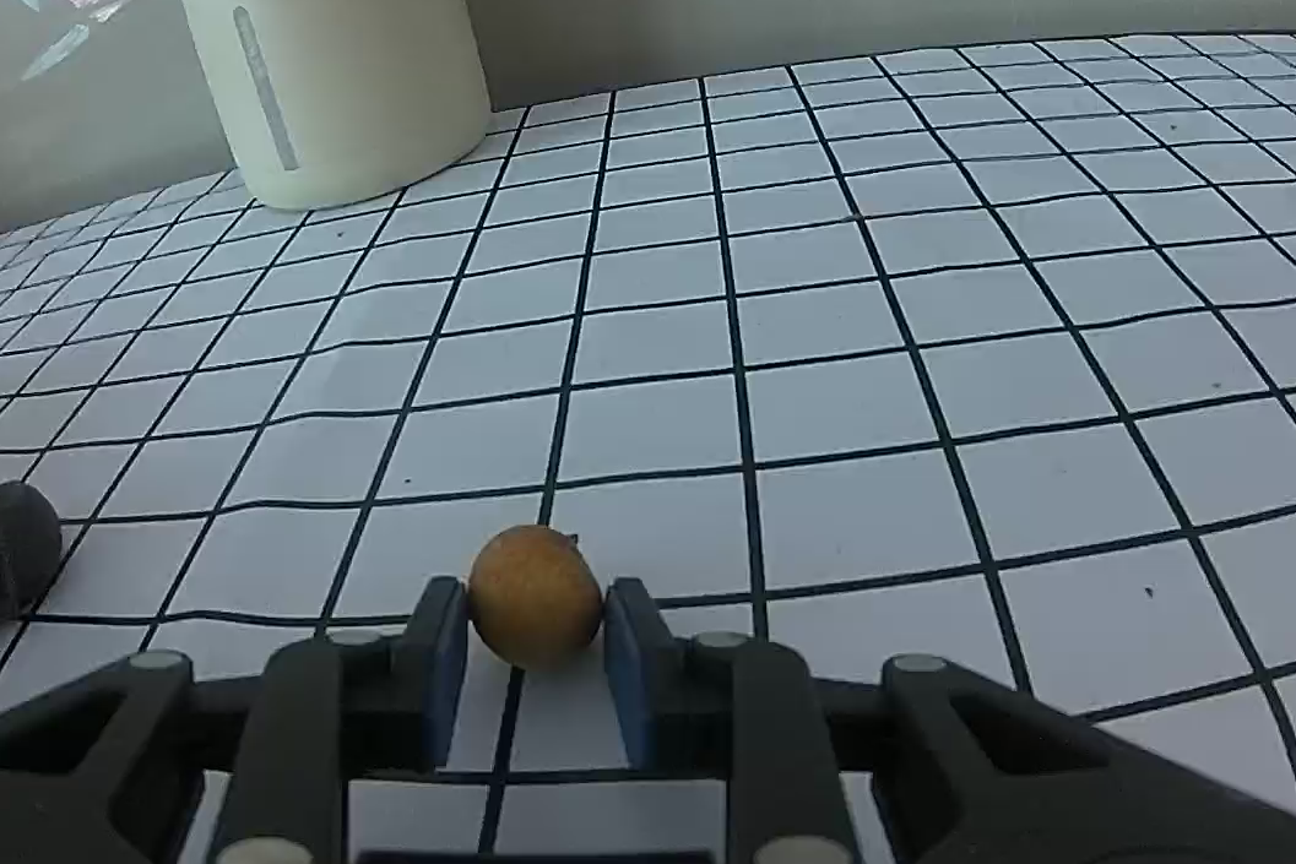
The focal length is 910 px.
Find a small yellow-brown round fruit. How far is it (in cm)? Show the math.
Position in the image: (535, 596)
Endpoints: (496, 537), (568, 658)
Size in the image = sqrt((568 - 496)**2 + (658 - 537)**2) = 141 px
Physical size ~ 2.3 cm
Distance from the camera = focal length * physical size / size in the image = 910 * 2.3 / 141 = 14.8 cm
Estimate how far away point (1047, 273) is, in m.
0.241
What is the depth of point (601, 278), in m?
0.299
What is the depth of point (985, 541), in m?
0.169
